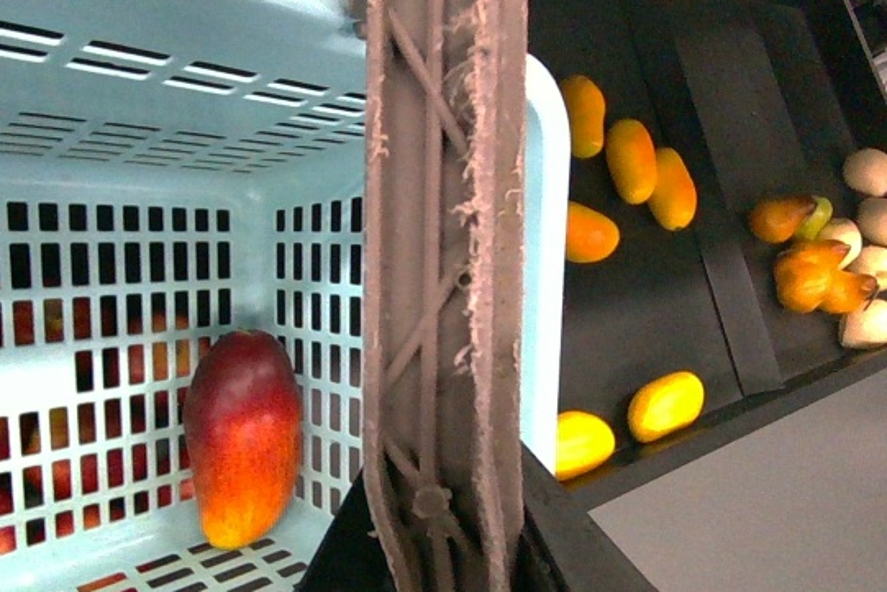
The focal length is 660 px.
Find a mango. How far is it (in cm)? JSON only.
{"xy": [243, 425], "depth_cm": 32.2}
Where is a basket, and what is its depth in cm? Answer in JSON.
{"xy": [107, 105], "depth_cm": 22.2}
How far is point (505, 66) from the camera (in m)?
0.069
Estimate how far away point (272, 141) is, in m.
0.283
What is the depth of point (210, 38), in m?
0.173
